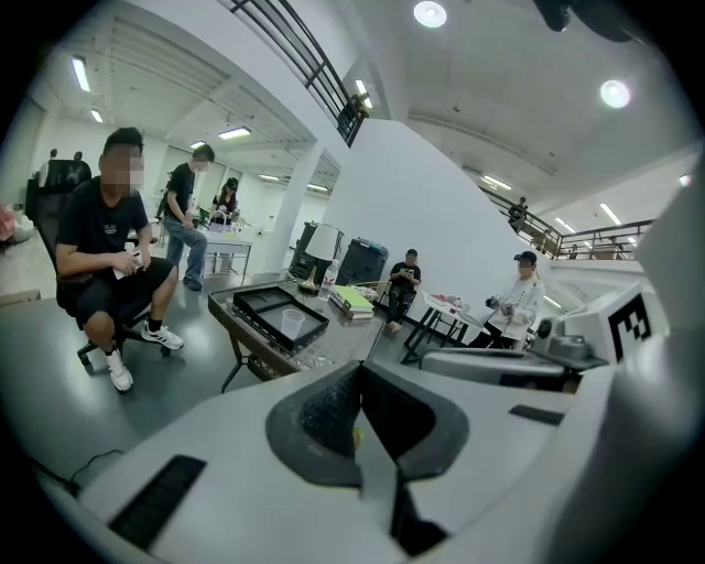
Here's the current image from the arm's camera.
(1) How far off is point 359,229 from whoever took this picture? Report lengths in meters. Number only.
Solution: 2.99
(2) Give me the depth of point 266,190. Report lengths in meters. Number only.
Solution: 5.04
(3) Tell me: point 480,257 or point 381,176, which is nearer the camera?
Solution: point 480,257
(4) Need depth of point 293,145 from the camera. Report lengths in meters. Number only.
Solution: 2.80
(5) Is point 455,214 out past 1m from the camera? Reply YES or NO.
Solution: YES
